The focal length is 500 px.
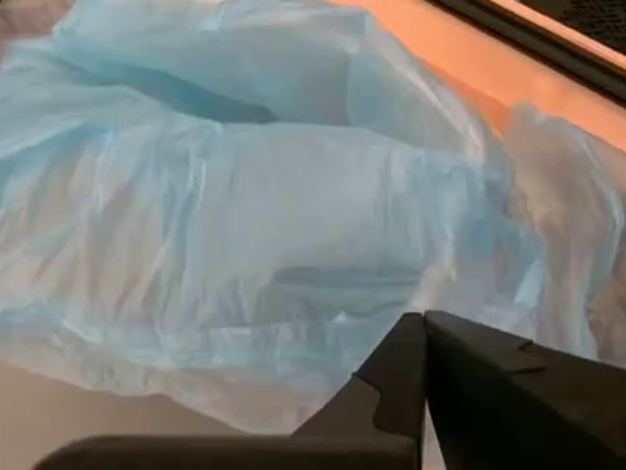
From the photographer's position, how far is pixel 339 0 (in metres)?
0.531

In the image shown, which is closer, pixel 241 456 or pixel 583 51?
pixel 241 456

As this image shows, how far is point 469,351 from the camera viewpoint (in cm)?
7.8

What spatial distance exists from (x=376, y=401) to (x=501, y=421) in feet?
0.054

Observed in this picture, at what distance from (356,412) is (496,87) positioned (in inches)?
17.83

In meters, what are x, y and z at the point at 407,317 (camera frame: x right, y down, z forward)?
(0.019, 0.017, 0.099)

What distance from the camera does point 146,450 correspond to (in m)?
0.036

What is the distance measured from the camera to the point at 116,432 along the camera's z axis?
19.18 inches

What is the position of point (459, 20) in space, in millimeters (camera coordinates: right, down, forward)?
(145, -211, 481)

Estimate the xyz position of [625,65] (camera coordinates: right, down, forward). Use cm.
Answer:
(27.6, -15.1, 41.2)

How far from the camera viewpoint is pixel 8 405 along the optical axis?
1.751ft

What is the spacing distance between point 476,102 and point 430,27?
0.097m

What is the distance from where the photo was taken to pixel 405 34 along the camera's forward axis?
496mm

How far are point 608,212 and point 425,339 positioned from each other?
0.276 meters

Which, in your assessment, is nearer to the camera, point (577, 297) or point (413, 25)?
point (577, 297)

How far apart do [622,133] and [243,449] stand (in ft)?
1.541

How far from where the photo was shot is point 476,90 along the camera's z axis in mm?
457

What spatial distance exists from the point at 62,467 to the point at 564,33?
0.509 meters

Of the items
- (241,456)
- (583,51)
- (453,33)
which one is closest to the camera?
(241,456)

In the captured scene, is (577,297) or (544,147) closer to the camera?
(577,297)

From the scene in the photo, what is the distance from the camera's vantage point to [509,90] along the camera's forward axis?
1.465 feet

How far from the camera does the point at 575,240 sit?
0.302 meters

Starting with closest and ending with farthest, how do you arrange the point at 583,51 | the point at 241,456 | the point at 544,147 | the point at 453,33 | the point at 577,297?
1. the point at 241,456
2. the point at 577,297
3. the point at 544,147
4. the point at 583,51
5. the point at 453,33
